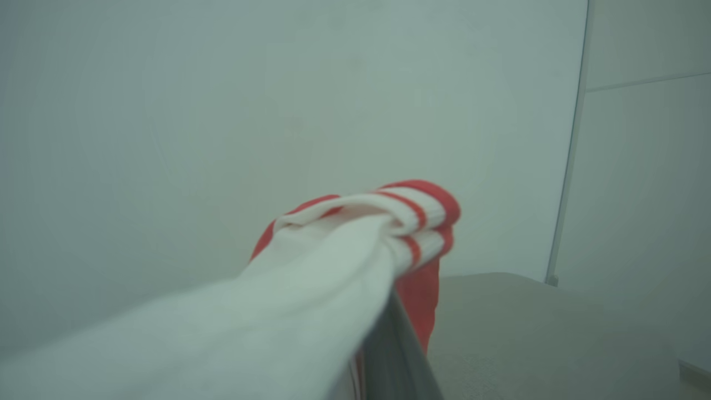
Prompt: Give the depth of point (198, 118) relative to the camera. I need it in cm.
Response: Its depth is about 54.7 cm.

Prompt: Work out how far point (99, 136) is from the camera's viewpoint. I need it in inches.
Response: 18.5 in.

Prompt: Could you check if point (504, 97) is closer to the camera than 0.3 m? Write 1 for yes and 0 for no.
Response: 0

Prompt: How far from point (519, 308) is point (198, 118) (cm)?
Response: approx 89.0 cm

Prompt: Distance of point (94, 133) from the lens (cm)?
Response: I'd say 46.5 cm.

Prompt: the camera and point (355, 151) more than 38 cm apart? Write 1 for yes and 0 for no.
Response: 1

